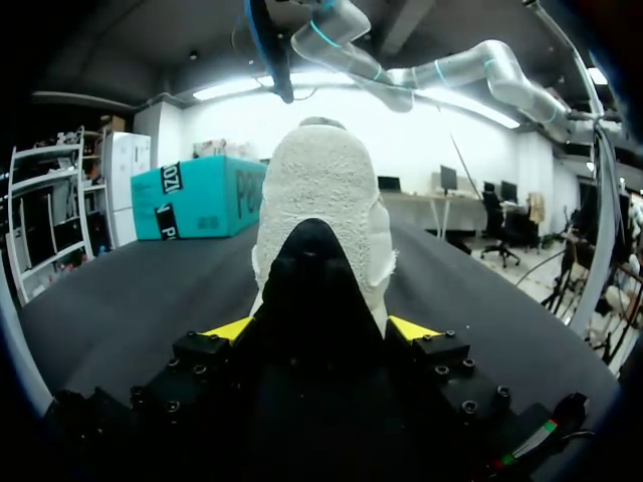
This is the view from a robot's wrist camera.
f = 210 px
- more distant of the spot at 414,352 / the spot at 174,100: The spot at 174,100.
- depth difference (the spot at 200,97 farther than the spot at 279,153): 230 centimetres.
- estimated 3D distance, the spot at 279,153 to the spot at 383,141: 338 centimetres.
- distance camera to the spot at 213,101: 272 centimetres.
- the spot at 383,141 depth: 291 centimetres.
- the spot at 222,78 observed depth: 217 centimetres.
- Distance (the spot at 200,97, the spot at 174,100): 61 centimetres.
